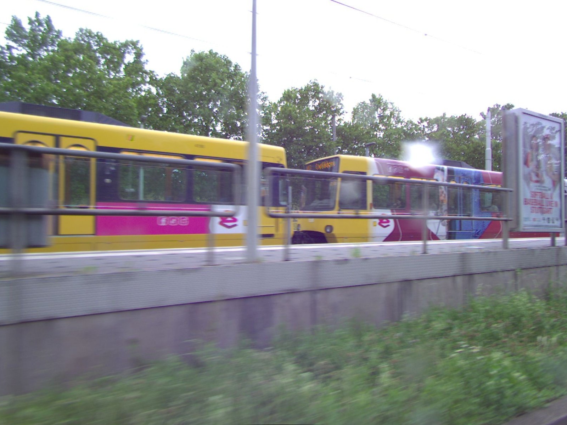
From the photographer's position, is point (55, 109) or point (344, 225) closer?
point (55, 109)

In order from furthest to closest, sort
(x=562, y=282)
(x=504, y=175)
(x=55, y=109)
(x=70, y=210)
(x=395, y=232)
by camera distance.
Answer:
(x=395, y=232) → (x=55, y=109) → (x=562, y=282) → (x=504, y=175) → (x=70, y=210)

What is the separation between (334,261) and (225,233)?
19.3ft

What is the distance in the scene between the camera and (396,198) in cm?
1218

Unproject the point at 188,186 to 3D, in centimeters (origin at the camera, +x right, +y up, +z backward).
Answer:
(-235, 62, -866)

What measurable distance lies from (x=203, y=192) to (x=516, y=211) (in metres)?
6.68

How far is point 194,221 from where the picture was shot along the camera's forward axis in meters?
8.69

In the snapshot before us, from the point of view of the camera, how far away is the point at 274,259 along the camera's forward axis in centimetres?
340

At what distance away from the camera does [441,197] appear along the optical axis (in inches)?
516

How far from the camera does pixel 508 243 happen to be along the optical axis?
20.0 ft

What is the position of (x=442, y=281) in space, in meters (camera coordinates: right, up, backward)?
(2.00, -0.84, -4.41)

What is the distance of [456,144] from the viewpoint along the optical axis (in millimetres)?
41005

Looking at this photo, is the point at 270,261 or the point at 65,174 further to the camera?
the point at 270,261

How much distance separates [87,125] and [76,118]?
44 centimetres

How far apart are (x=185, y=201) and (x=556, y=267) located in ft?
24.9

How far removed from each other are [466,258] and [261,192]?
3.08 meters

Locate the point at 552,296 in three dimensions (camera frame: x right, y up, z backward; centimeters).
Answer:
(428, -128, -555)

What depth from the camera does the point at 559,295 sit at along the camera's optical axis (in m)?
5.48

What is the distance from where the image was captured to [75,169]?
8.56ft

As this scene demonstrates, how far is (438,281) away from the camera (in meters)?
4.36

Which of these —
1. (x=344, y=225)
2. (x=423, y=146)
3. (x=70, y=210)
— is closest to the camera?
(x=70, y=210)

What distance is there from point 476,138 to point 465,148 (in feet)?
4.91

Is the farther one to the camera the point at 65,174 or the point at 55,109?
the point at 55,109
